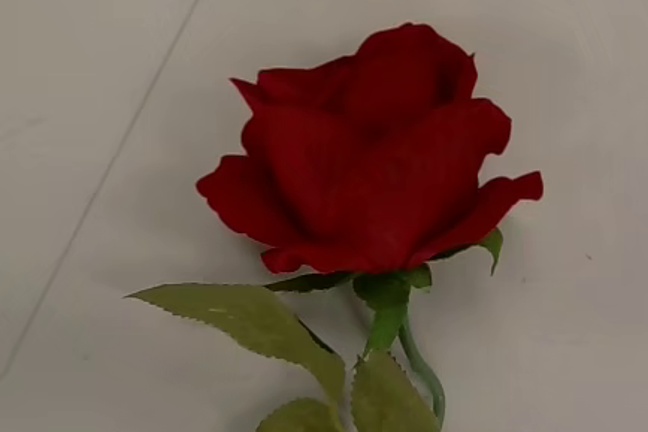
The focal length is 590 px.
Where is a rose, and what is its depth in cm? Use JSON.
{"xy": [394, 151], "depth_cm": 13.7}
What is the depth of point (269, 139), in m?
0.14
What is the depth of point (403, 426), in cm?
18.2
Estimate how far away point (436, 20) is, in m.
0.19
